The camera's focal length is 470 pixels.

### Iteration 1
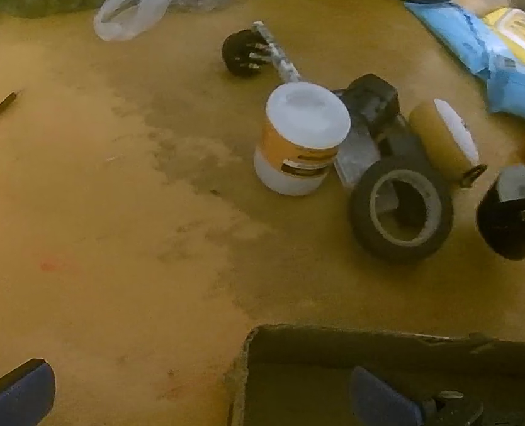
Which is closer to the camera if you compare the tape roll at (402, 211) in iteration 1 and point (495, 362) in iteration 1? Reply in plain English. Point (495, 362) in iteration 1 is nearer the lens.

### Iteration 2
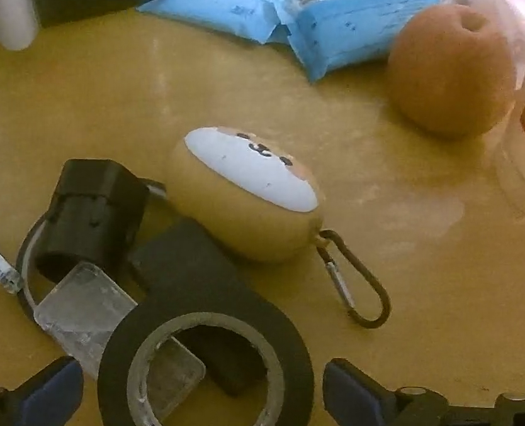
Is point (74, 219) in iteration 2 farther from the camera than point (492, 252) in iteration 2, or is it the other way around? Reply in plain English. Point (492, 252) in iteration 2 lies farther out.

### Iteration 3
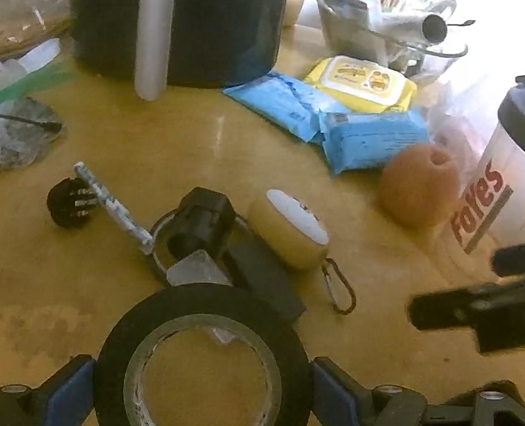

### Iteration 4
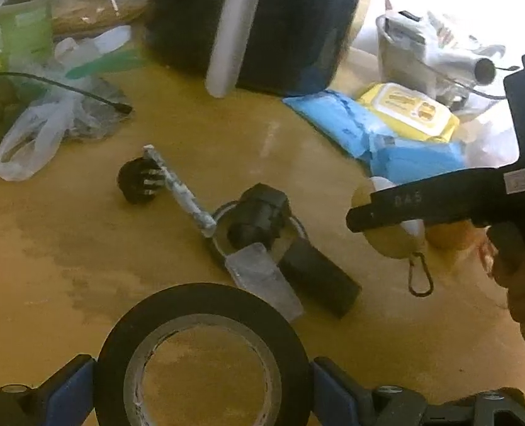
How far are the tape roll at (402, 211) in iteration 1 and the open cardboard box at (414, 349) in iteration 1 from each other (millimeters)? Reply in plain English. roughly 128 mm
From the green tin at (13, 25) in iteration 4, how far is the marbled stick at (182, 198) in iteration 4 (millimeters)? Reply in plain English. About 282 mm apart.
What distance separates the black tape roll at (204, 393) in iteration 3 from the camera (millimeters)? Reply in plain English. 284 mm, roughly.
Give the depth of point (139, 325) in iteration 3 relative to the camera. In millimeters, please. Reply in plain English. That's 140 mm.
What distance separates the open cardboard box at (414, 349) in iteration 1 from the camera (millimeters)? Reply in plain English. I'd estimate 221 mm.
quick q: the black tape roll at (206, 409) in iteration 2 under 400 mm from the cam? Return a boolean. True
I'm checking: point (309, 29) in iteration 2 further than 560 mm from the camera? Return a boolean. False
